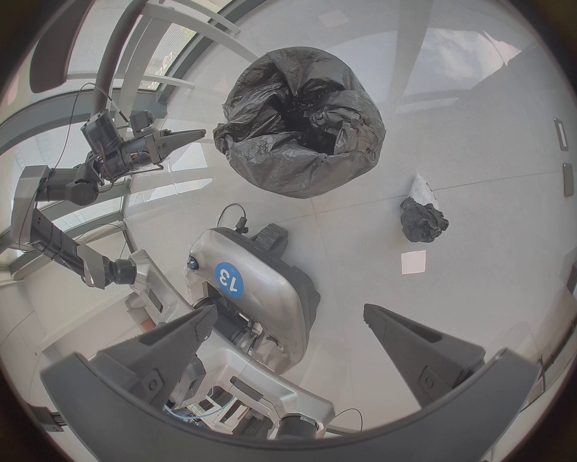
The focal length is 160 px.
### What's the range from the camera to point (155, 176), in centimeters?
91.1 centimeters

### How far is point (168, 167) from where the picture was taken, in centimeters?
78.4 centimeters

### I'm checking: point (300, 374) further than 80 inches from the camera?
nope

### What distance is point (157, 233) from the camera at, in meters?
1.191 meters

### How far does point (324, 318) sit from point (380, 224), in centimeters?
46.2 centimeters

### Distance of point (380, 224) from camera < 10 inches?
nope

